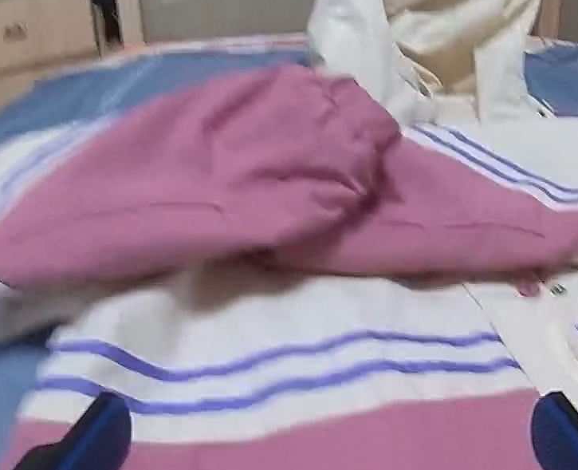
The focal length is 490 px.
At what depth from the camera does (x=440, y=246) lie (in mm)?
272

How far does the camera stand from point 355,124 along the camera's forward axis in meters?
0.286

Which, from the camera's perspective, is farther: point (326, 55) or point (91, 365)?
point (326, 55)

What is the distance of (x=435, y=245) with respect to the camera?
0.892 feet

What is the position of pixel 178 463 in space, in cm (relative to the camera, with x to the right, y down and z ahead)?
(-4.3, 8.6, 17.0)

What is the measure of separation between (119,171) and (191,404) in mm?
135

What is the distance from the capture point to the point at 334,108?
0.296 metres

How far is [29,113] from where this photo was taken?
663 millimetres

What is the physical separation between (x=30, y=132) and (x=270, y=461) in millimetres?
585

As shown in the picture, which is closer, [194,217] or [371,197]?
[194,217]

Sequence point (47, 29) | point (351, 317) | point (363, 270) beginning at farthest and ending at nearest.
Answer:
point (47, 29)
point (363, 270)
point (351, 317)

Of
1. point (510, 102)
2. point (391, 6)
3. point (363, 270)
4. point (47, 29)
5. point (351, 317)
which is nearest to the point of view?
point (351, 317)

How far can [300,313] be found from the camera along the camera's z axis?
9.56 inches

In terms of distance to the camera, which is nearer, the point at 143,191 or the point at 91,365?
the point at 91,365

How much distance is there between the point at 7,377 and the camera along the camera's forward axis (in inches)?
8.58

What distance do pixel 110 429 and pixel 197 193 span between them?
7.14 inches

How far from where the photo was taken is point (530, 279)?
0.281m

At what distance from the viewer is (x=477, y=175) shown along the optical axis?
0.329m

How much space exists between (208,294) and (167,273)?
25 mm

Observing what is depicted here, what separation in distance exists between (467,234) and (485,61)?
29.4cm

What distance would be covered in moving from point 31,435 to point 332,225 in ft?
0.620

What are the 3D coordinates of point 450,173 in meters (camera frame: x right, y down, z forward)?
(0.110, -0.043, 0.322)

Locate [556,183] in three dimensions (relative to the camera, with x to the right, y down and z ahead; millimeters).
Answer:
(204, -41, 336)
